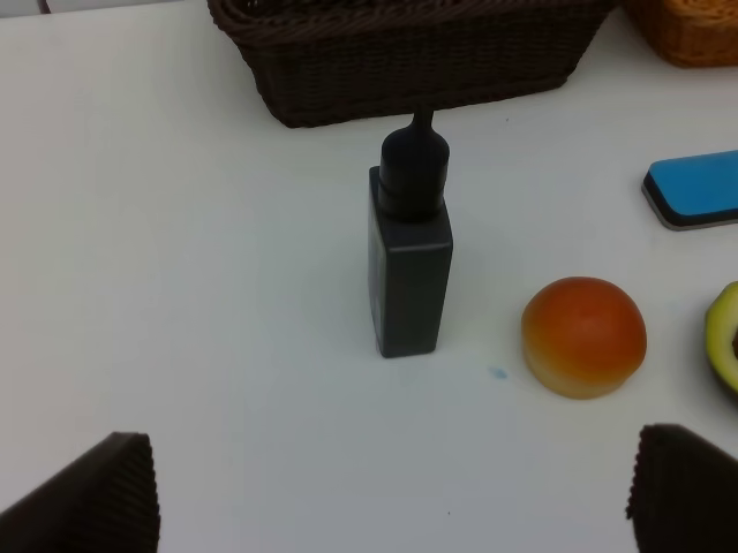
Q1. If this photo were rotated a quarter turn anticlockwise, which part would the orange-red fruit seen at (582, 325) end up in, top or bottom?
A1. Top

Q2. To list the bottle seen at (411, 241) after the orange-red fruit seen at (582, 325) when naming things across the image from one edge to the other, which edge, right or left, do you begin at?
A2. Right

